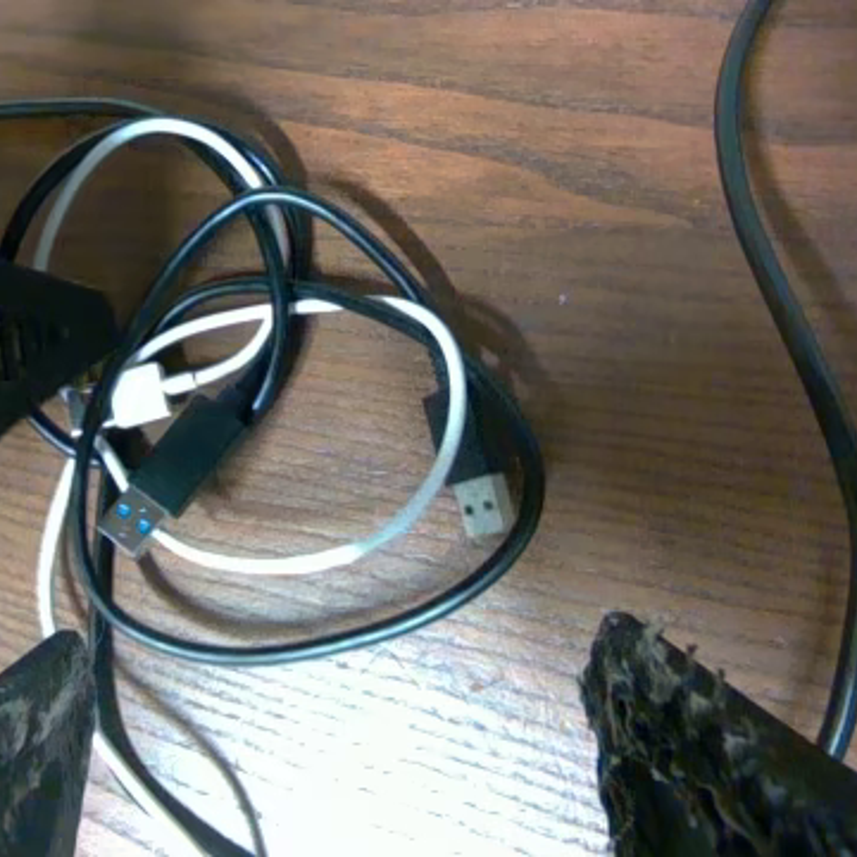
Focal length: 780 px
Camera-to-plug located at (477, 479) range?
16.5 cm
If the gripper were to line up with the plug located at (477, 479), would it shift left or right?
Right
